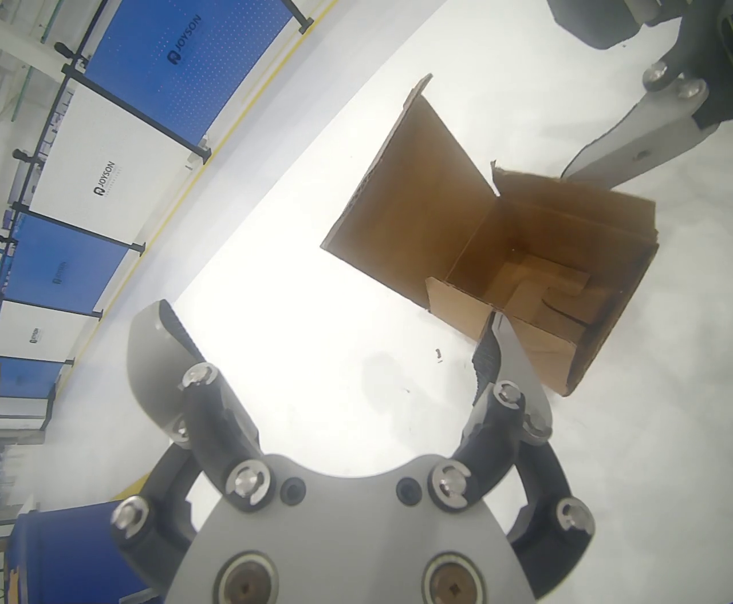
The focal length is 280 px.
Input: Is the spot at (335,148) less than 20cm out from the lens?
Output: no
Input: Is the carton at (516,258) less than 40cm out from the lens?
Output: yes
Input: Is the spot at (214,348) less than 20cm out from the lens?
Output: no
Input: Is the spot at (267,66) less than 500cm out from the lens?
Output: yes
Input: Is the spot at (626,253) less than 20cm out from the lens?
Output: yes
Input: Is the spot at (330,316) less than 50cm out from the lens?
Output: yes
